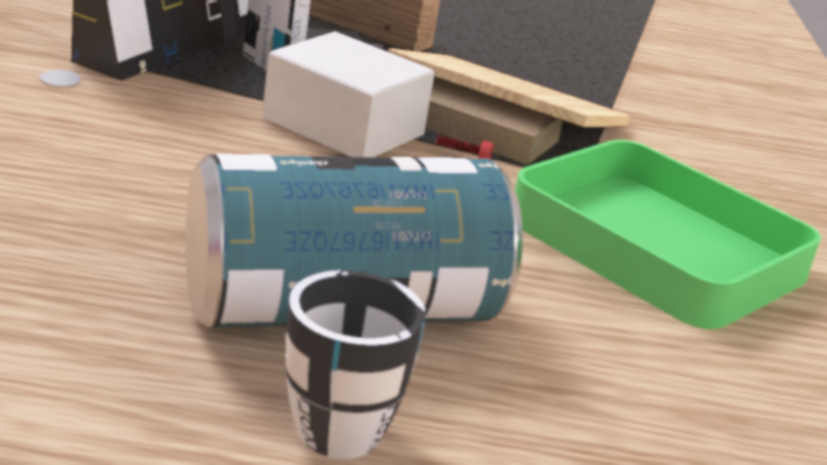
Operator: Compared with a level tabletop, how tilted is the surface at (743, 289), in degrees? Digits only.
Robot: 90
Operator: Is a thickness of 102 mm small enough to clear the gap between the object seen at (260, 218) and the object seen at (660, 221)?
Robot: nope
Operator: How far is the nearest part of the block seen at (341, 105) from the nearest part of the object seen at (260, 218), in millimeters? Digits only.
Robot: 101
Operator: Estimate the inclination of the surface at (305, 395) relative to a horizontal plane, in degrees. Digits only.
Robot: 81
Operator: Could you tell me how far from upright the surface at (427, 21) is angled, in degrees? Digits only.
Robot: 0
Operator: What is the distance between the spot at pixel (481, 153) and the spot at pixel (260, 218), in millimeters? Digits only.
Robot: 224
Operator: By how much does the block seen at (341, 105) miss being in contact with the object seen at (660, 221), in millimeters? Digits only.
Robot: 78
